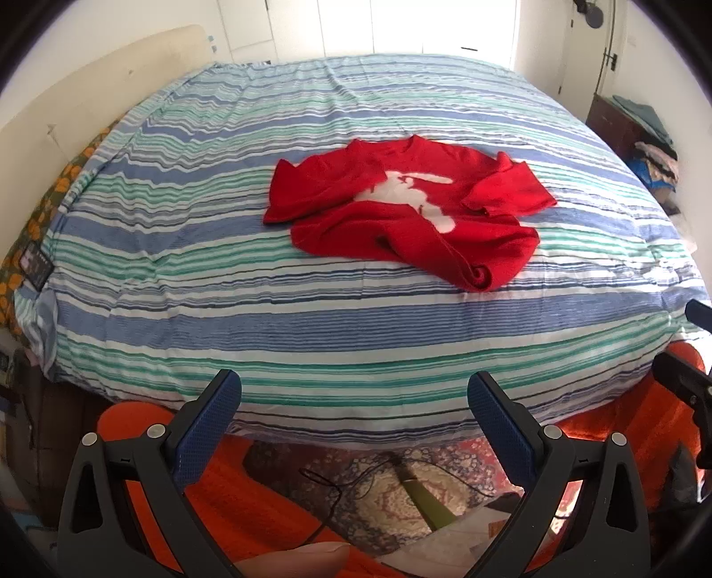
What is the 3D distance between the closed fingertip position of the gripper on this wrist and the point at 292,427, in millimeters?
171

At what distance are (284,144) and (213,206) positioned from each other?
0.757 feet

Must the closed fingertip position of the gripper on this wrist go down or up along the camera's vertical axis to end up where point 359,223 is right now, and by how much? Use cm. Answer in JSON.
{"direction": "up", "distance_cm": 13.5}

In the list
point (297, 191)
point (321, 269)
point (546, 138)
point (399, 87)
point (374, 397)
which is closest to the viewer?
point (374, 397)

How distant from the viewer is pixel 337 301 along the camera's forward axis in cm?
32.5

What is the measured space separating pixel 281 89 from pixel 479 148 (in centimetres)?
82.1

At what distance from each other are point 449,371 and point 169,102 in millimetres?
1146

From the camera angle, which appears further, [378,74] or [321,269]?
[378,74]

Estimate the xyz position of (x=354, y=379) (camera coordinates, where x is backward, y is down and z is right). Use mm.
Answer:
(-271, 86, 1)

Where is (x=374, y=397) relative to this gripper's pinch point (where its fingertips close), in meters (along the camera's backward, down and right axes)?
(-0.128, 0.067, 0.021)

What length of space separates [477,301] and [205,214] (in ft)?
1.573

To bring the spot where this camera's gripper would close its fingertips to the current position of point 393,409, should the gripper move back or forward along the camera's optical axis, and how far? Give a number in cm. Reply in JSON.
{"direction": "forward", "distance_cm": 12.1}

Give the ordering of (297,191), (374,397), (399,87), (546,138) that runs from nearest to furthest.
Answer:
(374,397) < (297,191) < (546,138) < (399,87)

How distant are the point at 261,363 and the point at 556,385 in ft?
1.108

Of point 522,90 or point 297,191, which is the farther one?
point 522,90

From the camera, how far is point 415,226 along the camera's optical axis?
0.356m

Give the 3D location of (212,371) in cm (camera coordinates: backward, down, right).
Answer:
(-28.5, 9.0, -16.8)

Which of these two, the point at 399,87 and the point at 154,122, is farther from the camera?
the point at 399,87

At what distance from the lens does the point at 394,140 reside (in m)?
0.517

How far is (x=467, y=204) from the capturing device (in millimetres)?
396

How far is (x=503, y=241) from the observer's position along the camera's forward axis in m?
0.348

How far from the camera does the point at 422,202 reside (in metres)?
0.405

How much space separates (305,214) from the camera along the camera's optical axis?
41.4 cm

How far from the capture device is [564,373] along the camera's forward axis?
0.238m

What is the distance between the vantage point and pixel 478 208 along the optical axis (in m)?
0.388

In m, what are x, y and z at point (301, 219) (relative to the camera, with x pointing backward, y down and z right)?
(-0.412, -0.118, -0.083)

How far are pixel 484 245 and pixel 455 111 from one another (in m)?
0.528
